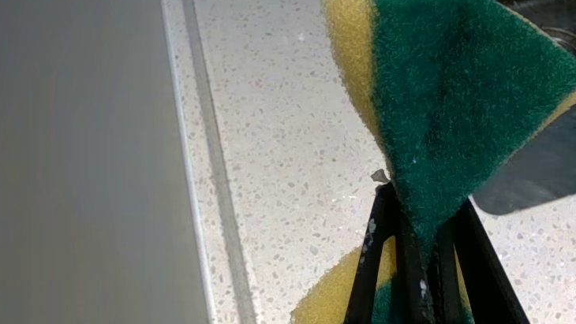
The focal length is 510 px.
Question: How far is it from the point at [316, 235] over to the point at [241, 258]? Report lengths in cm. Answer in JSON.
Answer: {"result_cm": 4.9}

Question: How far is it from the point at [338, 150] over to the point at [272, 39]? Report lengths in cm. Answer in JSON.
Answer: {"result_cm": 12.4}

Question: How far is it from the point at [316, 94] over to the point at [563, 157]? Report lengths in cm. Answer in JSON.
Answer: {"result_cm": 34.2}

Question: Find the depth of the point at [272, 39]. Report lengths in cm. Answer in JSON.
Answer: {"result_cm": 44.0}

Question: Tell me the distance from the viewpoint to the point at [338, 150]. Report lengths in cm. Answer in JSON.
Answer: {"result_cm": 36.9}

Question: So how far away from us is the point at [241, 258] in this picture? Report lengths in cm. Answer in JSON.
Answer: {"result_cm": 32.9}

